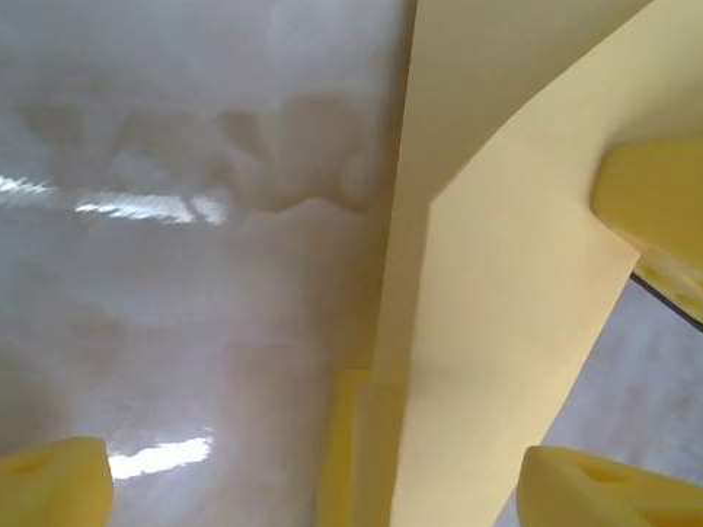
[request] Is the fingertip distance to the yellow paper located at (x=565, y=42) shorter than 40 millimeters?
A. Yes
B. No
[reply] B. No
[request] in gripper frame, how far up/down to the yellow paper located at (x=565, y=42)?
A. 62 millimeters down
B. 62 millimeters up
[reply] B. 62 millimeters up
